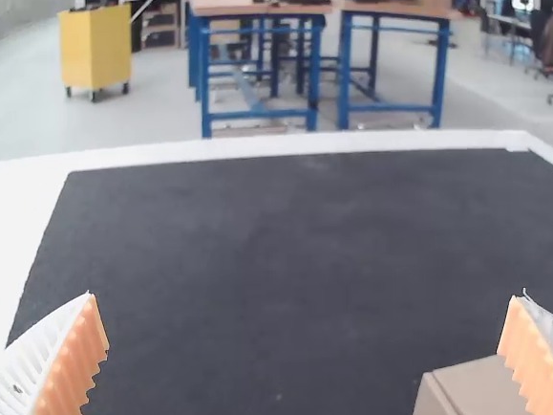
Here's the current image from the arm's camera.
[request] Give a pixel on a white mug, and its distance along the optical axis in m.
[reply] I can't answer that: there isn't a white mug in the photo.
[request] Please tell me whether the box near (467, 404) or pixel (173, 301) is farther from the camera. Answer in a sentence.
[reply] It would be pixel (173, 301).
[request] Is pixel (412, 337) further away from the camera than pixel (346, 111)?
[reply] No
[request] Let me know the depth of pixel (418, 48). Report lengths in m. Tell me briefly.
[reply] Around 6.78 metres.
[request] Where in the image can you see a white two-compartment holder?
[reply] This photo doesn't show any white two-compartment holder.
